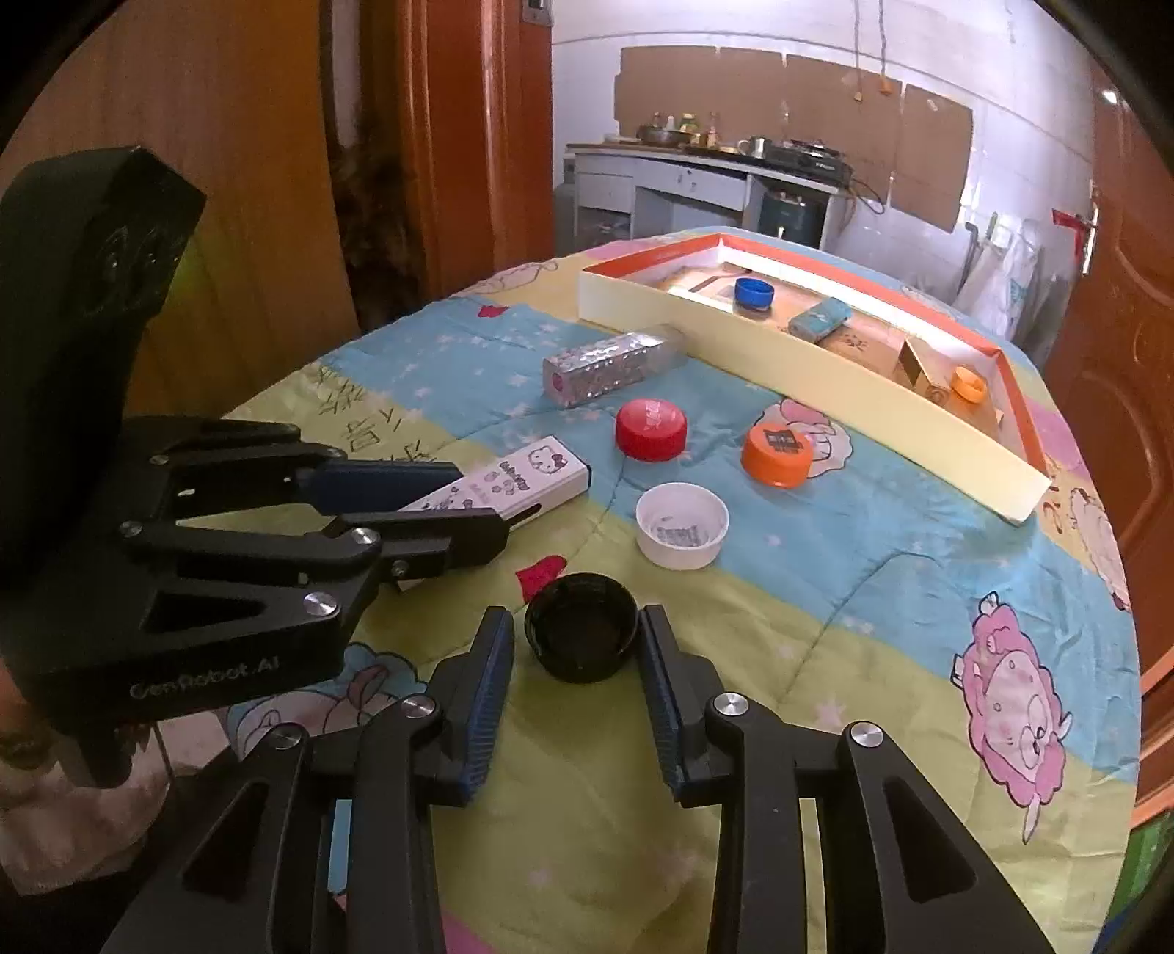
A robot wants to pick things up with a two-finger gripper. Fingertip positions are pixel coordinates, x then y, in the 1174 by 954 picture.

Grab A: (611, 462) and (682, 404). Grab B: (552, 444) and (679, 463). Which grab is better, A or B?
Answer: A

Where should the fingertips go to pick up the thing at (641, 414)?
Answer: [[591, 423], [710, 440]]

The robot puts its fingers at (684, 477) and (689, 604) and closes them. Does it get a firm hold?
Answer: Yes

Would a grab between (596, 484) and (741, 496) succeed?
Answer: No

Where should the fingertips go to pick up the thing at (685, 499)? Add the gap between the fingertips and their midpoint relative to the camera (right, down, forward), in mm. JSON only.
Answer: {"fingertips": [[602, 514], [753, 552]], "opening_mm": 53, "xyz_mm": [33, 10, 148]}

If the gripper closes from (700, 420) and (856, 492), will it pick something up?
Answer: Yes

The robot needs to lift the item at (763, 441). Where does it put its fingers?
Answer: [[721, 436], [830, 481]]

